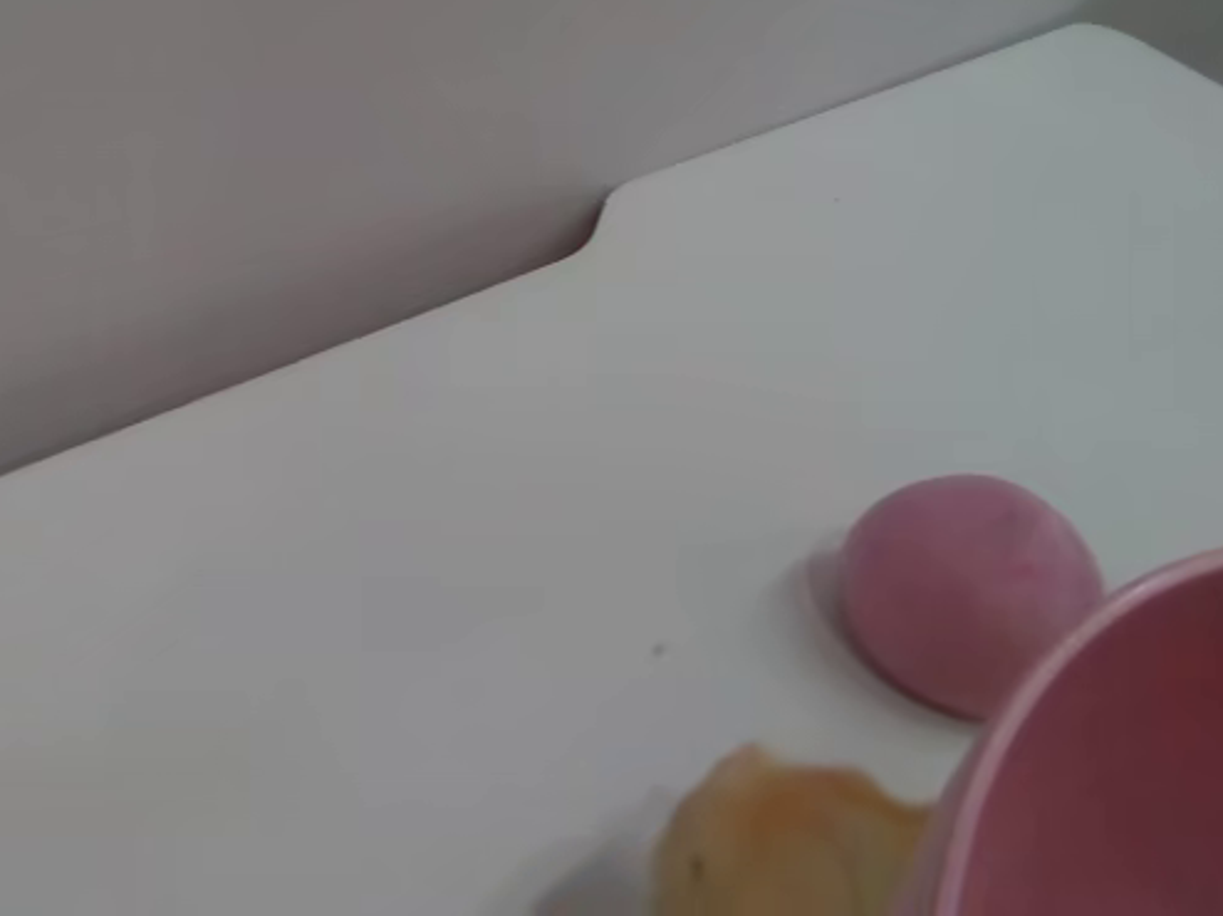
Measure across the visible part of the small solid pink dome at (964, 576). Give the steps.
Physical size ~ 5.9 cm
Opposite edges: (877, 666), (1038, 501)
Size in pixels = sqrt((1038 - 877)**2 + (666 - 501)**2) = 231 px
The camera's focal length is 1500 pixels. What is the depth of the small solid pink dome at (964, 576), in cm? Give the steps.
Depth = focal length * physical size / size in pixels = 1500 * 5.9 / 231 = 38.3 cm
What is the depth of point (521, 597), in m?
0.391
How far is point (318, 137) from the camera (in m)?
0.432
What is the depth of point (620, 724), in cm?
36.5
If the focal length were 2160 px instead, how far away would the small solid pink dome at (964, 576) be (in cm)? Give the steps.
Depth = focal length * physical size / size in pixels = 2160 * 5.9 / 231 = 55.2 cm
